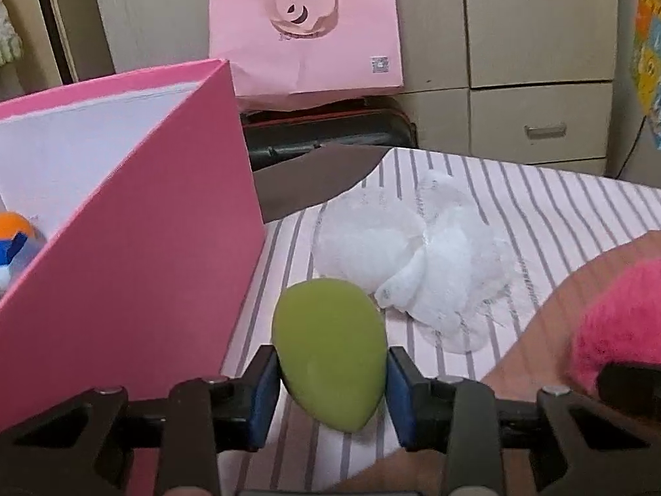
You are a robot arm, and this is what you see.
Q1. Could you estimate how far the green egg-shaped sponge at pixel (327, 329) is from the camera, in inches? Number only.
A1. 6.0

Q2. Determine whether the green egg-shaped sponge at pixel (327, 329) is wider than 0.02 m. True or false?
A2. true

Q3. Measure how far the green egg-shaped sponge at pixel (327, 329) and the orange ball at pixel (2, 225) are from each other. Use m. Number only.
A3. 0.257

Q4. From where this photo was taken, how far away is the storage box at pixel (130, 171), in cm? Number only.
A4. 14.5

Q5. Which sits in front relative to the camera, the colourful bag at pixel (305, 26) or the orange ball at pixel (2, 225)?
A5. orange ball

